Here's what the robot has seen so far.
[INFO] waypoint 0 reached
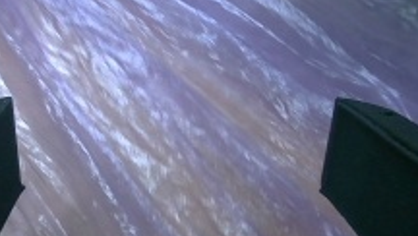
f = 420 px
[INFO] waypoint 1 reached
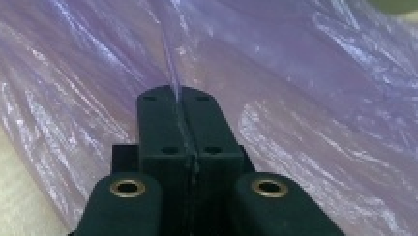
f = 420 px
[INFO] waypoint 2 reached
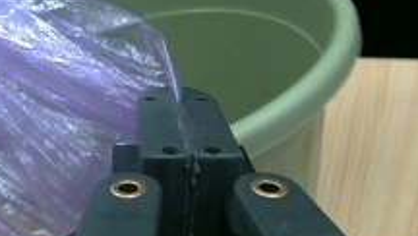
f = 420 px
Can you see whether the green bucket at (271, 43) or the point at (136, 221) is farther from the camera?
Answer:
green bucket at (271, 43)
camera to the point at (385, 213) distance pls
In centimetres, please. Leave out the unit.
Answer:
34.5
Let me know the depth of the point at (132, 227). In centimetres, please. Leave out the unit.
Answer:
6.2
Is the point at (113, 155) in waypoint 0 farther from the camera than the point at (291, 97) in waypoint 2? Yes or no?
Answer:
No.
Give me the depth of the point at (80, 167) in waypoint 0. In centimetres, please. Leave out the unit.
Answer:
12.2
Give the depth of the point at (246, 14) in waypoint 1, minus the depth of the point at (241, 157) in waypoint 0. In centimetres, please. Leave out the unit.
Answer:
3.6
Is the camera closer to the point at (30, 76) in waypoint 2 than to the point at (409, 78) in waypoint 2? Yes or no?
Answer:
Yes.
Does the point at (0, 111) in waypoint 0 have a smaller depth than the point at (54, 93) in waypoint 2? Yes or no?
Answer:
Yes.
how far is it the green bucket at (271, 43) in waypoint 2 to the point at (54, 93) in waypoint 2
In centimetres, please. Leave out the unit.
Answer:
16.9
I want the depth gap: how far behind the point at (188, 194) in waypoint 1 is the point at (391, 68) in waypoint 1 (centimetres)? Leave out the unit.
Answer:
7.8
